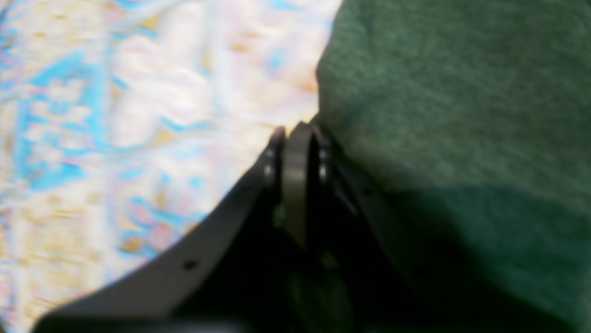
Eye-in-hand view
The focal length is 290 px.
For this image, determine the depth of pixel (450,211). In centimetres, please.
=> Its depth is about 9.7 centimeters.
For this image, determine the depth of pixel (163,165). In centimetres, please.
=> Its depth is about 14.2 centimeters.
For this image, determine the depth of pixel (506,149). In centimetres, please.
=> Its depth is about 9.1 centimeters.
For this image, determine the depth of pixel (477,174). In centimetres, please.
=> Its depth is about 9.3 centimeters.
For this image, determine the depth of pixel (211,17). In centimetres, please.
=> Its depth is about 13.4 centimeters.
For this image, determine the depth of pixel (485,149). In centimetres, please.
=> Its depth is about 9.3 centimeters.
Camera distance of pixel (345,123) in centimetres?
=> I'd estimate 11.0 centimeters.
